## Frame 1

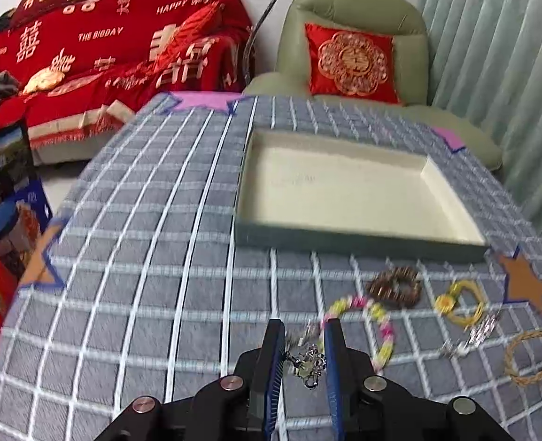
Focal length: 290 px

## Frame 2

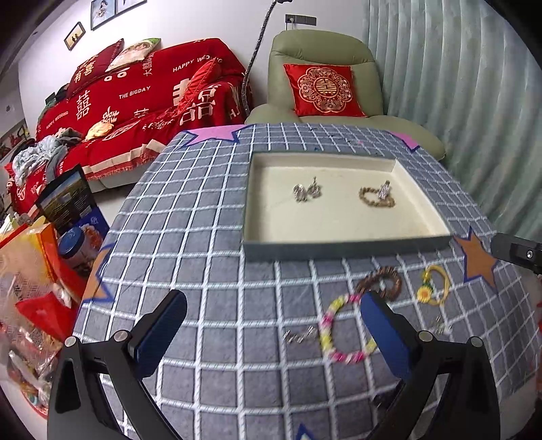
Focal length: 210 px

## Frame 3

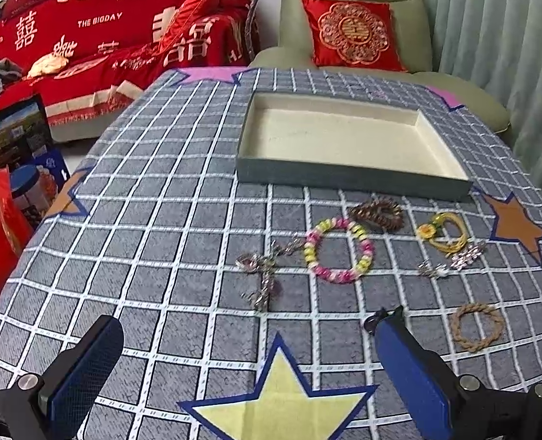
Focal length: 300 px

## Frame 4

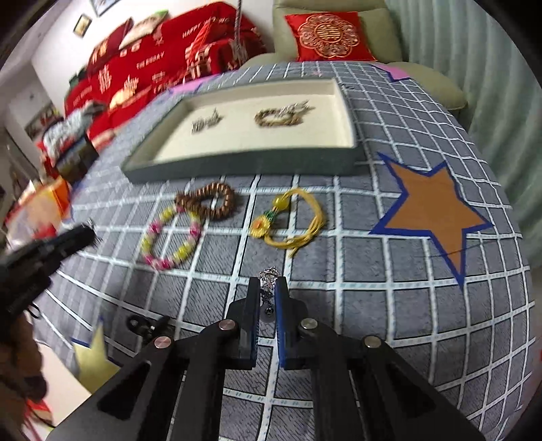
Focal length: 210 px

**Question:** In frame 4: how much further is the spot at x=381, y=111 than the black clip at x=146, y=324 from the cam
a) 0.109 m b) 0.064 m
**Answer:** a

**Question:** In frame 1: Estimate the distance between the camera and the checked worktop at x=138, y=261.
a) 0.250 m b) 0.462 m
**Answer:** a

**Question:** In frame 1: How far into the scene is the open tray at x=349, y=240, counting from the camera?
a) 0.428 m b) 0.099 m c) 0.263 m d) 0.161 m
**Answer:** c

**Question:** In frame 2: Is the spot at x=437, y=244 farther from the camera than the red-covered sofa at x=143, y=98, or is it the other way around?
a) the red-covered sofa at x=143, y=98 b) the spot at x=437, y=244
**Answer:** a

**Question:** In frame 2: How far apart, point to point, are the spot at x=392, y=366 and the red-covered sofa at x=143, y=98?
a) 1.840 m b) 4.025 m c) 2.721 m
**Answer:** a

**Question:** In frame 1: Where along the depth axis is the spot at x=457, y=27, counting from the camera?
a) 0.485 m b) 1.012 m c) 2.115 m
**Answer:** b

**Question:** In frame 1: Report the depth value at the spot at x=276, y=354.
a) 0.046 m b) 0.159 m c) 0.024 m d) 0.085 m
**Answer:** d

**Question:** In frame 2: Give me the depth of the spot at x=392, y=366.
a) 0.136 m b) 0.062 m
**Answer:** b

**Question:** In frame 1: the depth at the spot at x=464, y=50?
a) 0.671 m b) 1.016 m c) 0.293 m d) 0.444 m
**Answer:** b

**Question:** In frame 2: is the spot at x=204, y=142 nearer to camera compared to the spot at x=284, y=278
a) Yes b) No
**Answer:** b

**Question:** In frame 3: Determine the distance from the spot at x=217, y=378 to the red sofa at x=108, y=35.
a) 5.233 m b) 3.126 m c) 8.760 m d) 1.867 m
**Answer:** d

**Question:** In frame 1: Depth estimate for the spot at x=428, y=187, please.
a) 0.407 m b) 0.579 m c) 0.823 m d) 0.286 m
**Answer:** a

